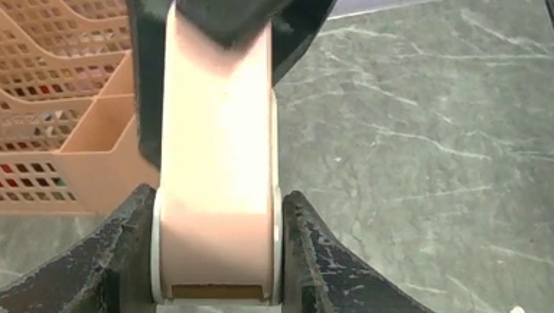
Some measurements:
nearer the camera? the spot at pixel [437, 217] or the spot at pixel [406, 23]
The spot at pixel [437, 217]
What is the depth value of the spot at pixel [5, 118]? I need it in cm.
69.8 centimetres
Looking at this photo, what's the depth of the spot at pixel [522, 248]? I need it in cm.
46.5 centimetres
Please give distance of the spot at pixel [406, 23] from the spot at pixel [437, 217]. I need it in cm.
29.5 centimetres
In this image, which is closer: the spot at pixel [535, 309] or the spot at pixel [358, 31]?
The spot at pixel [535, 309]
how far is the spot at pixel [5, 118] from the spot at pixel [358, 31] in real life
I need it in cm.
42.3 centimetres
